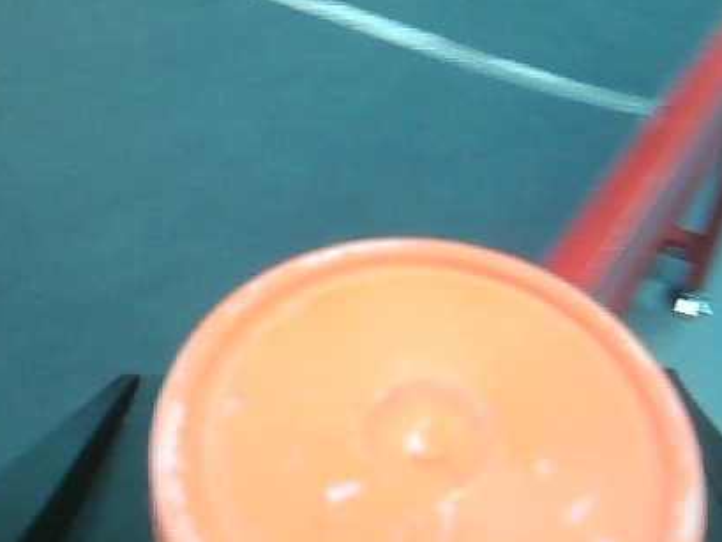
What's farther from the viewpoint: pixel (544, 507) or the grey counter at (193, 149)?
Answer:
I think the grey counter at (193, 149).
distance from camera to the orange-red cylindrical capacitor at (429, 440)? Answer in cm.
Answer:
About 9.3 centimeters from the camera.
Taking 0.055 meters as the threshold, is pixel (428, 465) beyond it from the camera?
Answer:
Yes.
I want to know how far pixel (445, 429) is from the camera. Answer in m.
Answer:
Looks like 0.094 meters.
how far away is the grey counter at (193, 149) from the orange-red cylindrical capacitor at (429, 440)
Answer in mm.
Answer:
Best guess: 597 millimeters.
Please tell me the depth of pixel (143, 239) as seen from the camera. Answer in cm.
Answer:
Roughly 59.2 centimeters.
